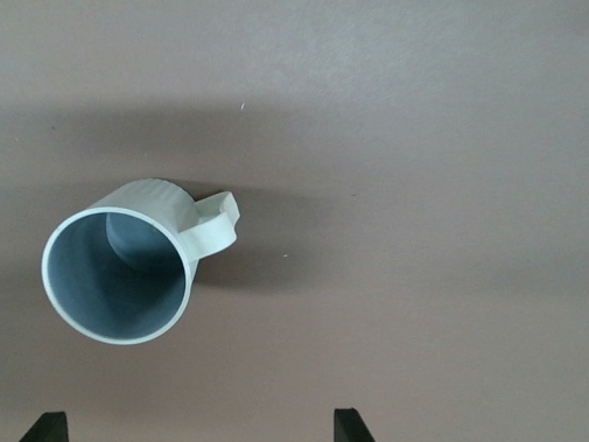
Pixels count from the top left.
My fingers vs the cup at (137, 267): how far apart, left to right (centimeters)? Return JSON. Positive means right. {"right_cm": -6.2}
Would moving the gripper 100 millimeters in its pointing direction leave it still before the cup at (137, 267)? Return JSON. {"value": true}
